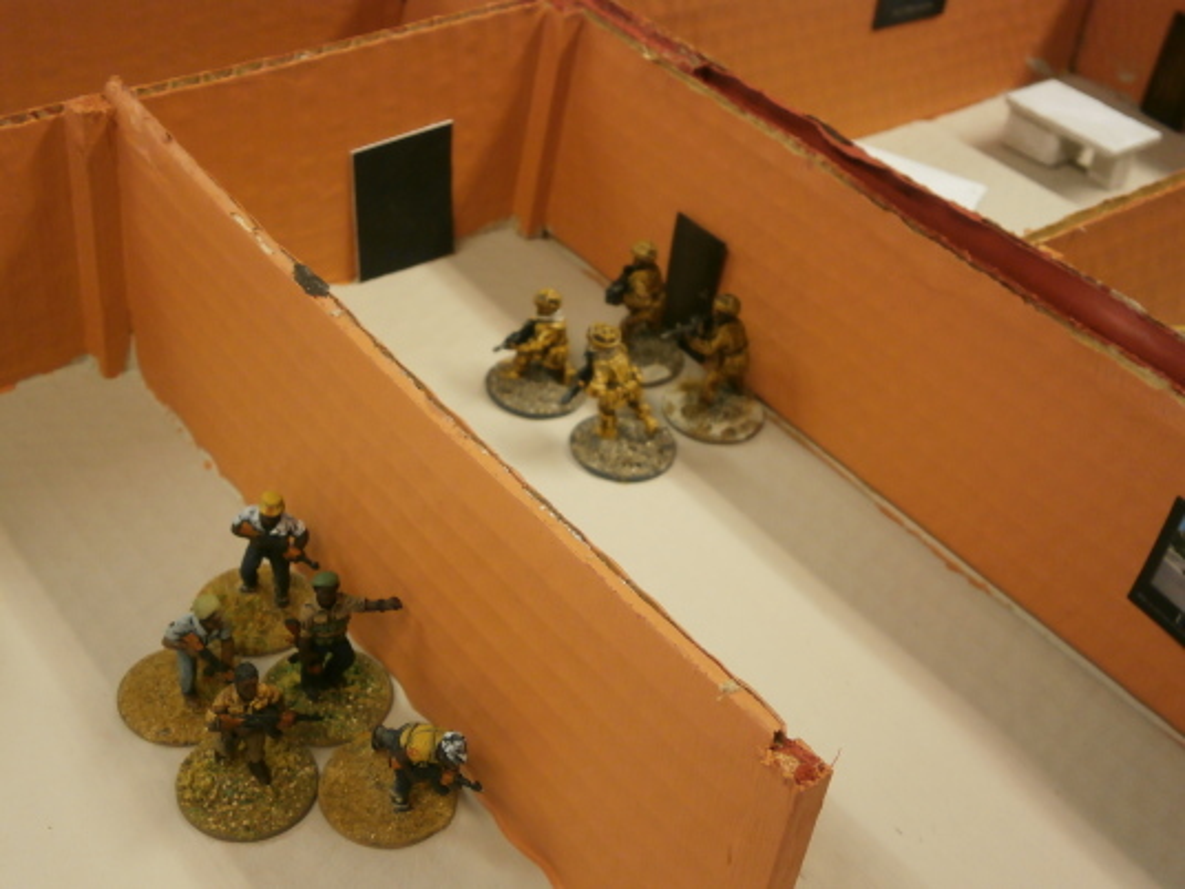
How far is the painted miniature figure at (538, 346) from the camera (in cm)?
37.5
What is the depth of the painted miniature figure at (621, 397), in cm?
37.1
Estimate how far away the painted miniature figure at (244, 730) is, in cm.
27.9
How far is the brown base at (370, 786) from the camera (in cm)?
29.0
